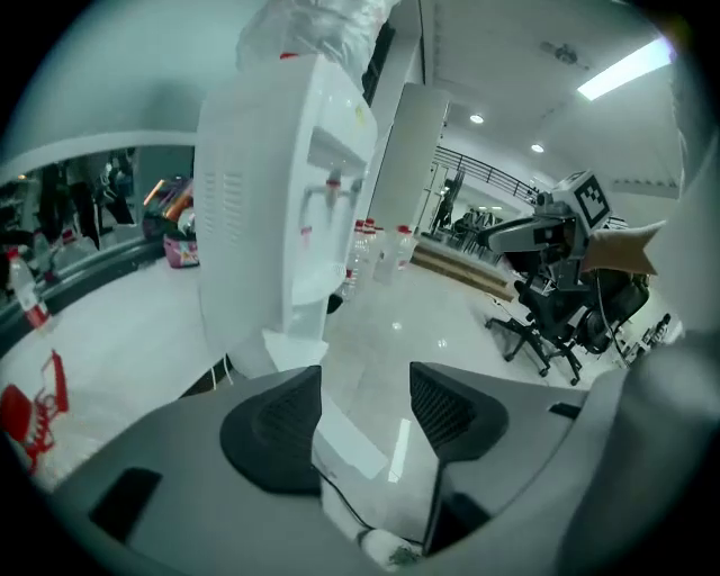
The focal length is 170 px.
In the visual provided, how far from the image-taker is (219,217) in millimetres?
220

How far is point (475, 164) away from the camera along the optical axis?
494.7cm

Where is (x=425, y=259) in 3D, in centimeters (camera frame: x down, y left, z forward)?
(-36.9, -89.1, 230.7)

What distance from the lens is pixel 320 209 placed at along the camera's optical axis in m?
0.33

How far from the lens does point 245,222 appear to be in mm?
214

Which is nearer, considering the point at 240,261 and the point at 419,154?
the point at 240,261

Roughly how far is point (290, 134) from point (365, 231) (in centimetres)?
83.3

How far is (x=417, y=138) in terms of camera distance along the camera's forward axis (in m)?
1.19

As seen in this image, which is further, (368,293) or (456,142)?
(456,142)

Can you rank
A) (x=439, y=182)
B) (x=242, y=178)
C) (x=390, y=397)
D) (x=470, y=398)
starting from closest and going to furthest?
1. (x=470, y=398)
2. (x=242, y=178)
3. (x=390, y=397)
4. (x=439, y=182)

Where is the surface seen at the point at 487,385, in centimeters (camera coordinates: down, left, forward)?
(4.1, -5.1, 5.4)

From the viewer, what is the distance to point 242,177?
18.6cm

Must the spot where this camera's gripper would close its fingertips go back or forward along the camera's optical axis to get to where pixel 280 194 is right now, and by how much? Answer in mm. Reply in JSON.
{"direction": "forward", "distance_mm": 79}

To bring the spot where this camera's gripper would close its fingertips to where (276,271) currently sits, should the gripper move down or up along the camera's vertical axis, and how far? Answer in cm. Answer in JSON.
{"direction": "up", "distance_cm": 7.4}

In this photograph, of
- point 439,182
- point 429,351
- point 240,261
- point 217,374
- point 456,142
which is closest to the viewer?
point 240,261

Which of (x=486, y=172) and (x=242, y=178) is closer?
(x=242, y=178)

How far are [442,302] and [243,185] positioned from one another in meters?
1.62

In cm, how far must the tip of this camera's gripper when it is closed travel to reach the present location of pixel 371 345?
78.1

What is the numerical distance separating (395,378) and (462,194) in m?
7.35

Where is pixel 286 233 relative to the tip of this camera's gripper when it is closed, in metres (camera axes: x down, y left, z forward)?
(-0.124, 0.111, 0.104)

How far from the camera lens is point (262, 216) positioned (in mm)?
206

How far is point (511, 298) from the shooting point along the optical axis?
195.9 cm

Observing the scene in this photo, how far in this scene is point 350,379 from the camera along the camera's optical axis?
0.64 m

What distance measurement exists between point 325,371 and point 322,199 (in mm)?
624

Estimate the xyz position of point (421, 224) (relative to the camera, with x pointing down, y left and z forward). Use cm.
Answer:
(-69.6, -66.7, 182.3)

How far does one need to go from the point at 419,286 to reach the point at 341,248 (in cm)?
134.7

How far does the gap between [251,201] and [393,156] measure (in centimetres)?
159.9
